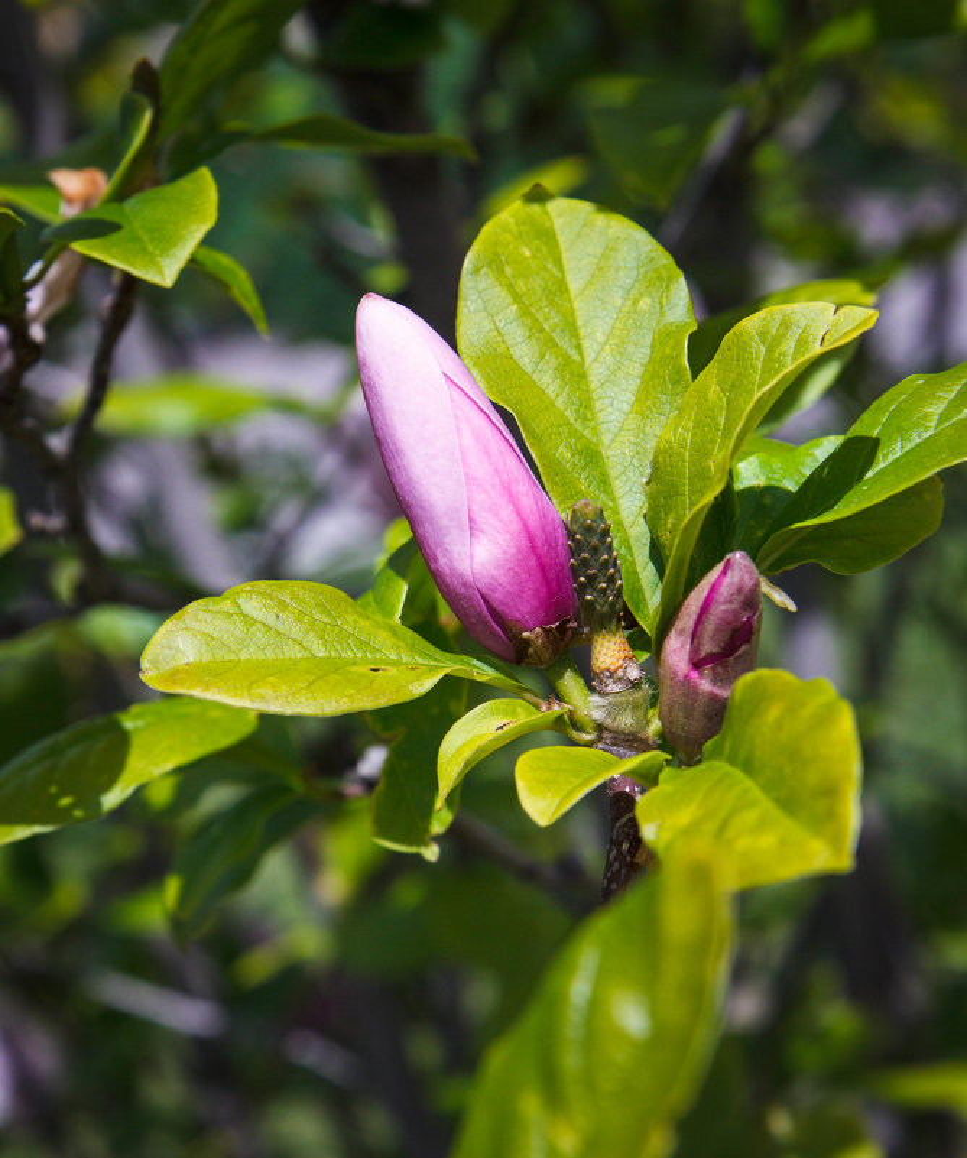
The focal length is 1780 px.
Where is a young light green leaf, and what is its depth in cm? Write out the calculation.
Pixel: (580, 353)
Edge pixels: (536, 193), (649, 618)
Apparent size = sqrt((649 - 536)^2 + (618 - 193)^2) = 440 px
Actual size ≈ 7.5 cm
Depth = focal length * actual size / apparent size = 1780 * 7.5 / 440 = 30.3 cm
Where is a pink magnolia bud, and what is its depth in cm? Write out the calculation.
Pixel: (466, 487)
Edge pixels: (367, 294), (549, 661)
Apparent size = sqrt((549 - 367)^2 + (661 - 294)^2) = 410 px
Actual size ≈ 6.3 cm
Depth = focal length * actual size / apparent size = 1780 * 6.3 / 410 = 27.4 cm
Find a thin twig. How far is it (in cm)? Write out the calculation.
Pixel: (103, 362)
Edge pixels: (70, 473), (129, 273)
Apparent size = sqrt((129 - 70)^2 + (473 - 273)^2) = 209 px
Actual size ≈ 4.1 cm
Depth = focal length * actual size / apparent size = 1780 * 4.1 / 209 = 34.9 cm
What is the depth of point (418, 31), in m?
0.42
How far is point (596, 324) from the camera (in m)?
0.30
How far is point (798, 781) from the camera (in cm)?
23.7
